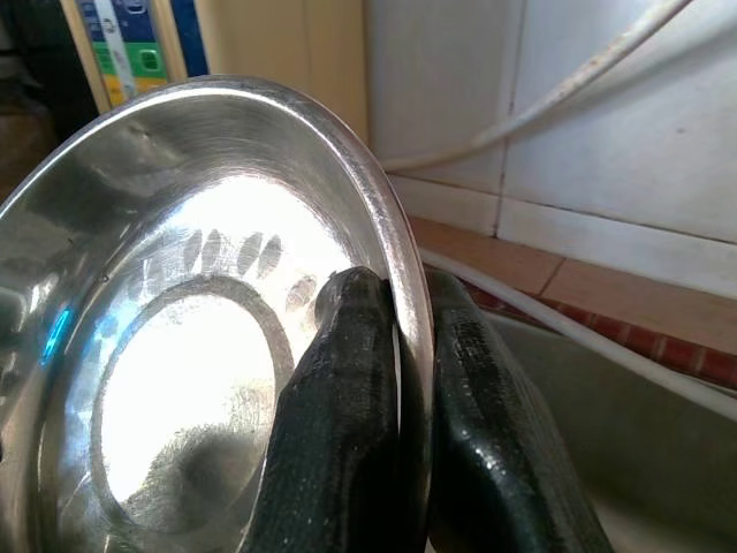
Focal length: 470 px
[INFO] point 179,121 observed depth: 13.5 centimetres
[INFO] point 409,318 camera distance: 7.2 centimetres
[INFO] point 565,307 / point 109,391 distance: 26.5 centimetres
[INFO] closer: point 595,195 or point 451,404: point 451,404
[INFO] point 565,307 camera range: 30.1 centimetres
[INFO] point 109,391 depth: 14.8 centimetres
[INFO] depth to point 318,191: 12.1 centimetres
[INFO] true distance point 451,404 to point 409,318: 1.6 centimetres
